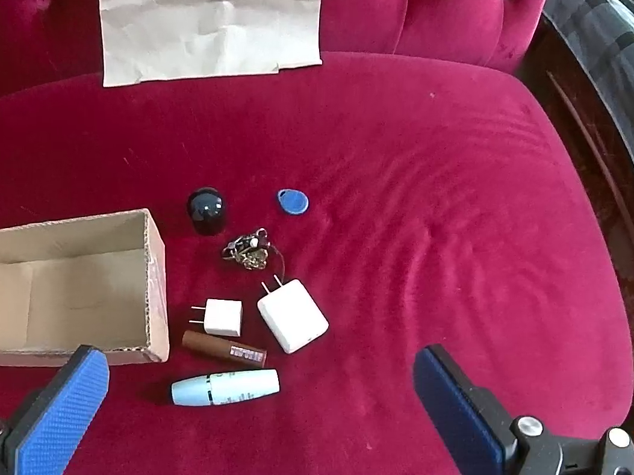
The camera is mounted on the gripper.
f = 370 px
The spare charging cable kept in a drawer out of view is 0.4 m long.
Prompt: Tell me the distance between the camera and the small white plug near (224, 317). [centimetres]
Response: approximately 31 centimetres

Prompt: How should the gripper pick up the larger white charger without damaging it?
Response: Grip it by the sides of its white body and avoid pressing on the metal prongs.

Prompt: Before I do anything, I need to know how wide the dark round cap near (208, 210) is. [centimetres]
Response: approximately 4 centimetres

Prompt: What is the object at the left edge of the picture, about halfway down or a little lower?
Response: It is an open, empty cardboard box.

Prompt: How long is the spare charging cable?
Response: 0.4 m

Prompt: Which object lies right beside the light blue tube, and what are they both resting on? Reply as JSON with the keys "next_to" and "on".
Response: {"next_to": "brown tube", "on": "red cushioned seat"}

